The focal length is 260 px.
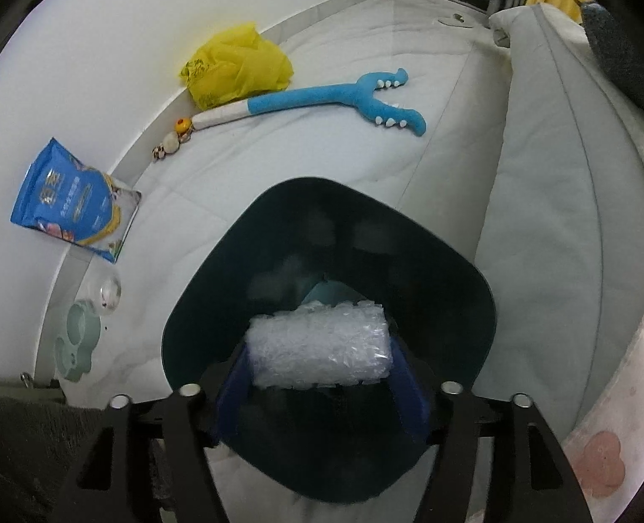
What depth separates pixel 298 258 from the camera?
0.336 metres

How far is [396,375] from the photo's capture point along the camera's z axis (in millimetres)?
92

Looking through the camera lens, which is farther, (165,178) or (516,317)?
(165,178)

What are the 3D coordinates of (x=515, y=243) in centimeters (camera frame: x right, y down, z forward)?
(16.6, -1.7, 17.6)

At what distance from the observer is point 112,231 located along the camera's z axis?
0.503m

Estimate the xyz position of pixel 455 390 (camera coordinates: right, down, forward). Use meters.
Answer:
(0.042, 0.040, 0.067)

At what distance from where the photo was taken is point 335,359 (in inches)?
3.82

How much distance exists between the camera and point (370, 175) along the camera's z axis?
0.526m

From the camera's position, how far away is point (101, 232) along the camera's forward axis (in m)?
0.472

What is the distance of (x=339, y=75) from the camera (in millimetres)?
649

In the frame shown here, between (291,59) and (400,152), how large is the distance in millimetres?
573

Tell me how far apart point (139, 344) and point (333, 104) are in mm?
778

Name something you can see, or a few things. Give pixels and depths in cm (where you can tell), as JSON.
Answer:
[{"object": "bin", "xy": [469, 290], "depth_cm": 18.1}, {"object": "blue pouch", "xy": [75, 201]}]

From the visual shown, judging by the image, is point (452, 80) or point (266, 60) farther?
point (452, 80)

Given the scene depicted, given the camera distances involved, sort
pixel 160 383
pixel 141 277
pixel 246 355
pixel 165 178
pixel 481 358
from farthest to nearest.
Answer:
pixel 165 178, pixel 141 277, pixel 160 383, pixel 481 358, pixel 246 355

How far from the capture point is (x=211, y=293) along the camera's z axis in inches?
8.53

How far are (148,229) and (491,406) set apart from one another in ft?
2.355

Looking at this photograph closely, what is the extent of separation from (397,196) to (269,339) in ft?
1.541
